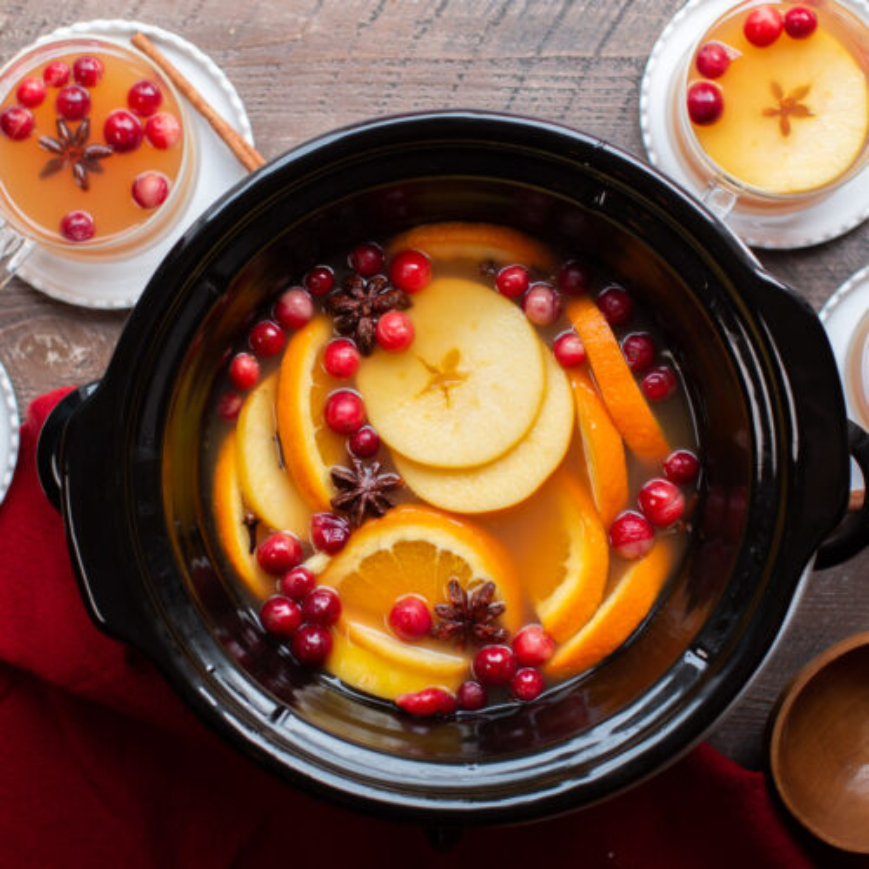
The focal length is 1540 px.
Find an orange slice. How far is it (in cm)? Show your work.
Pixel: (308, 414)
Edges: (305, 327), (313, 508)
Size in the image = sqrt((313 - 305)**2 + (508 - 327)**2) = 181 px
Physical size ~ 7.7 cm
Depth = focal length * physical size / size in the image = 1540 * 7.7 / 181 = 65.5 cm
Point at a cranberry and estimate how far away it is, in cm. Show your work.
Pixel: (426, 703)
Edges: (395, 703), (456, 703)
Size in the image = 456 - 395 = 61 px
Physical size ~ 2.5 cm
Depth = focal length * physical size / size in the image = 1540 * 2.5 / 61 = 63.1 cm
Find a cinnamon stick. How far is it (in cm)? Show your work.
Pixel: (200, 105)
Edges: (136, 33), (258, 167)
Size in the image = sqrt((258 - 136)**2 + (167 - 33)**2) = 181 px
Physical size ~ 7.8 cm
Depth = focal length * physical size / size in the image = 1540 * 7.8 / 181 = 66.4 cm
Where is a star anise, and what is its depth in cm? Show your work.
Pixel: (364, 306)
Edges: (336, 329), (391, 285)
Size in the image = sqrt((391 - 336)**2 + (329 - 285)**2) = 70 px
Physical size ~ 3.0 cm
Depth = focal length * physical size / size in the image = 1540 * 3.0 / 70 = 66.0 cm
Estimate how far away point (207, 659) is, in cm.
60.0
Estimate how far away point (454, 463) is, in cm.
64.8
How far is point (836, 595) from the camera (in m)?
0.679
